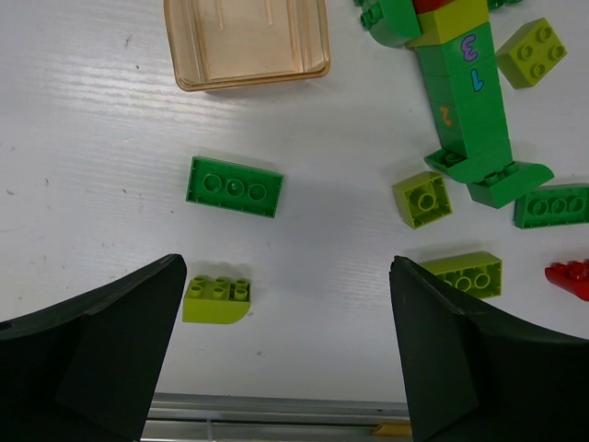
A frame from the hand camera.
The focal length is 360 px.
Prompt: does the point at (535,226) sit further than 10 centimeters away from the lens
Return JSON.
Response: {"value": true}

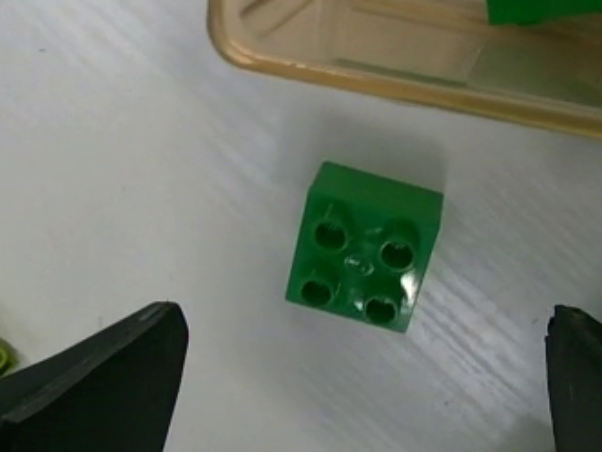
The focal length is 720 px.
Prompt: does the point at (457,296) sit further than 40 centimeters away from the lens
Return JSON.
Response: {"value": false}

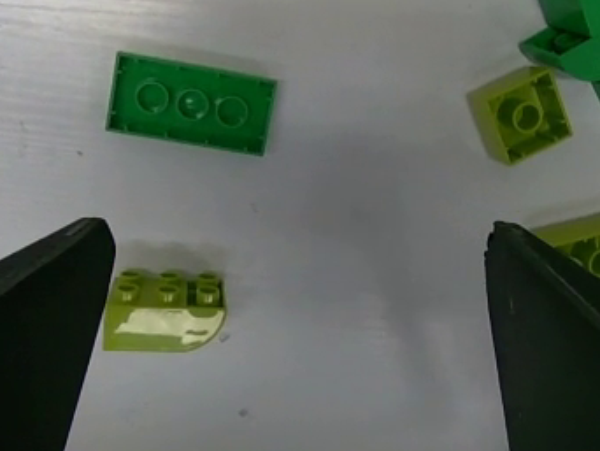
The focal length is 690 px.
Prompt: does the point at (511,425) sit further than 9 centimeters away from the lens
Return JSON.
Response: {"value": true}

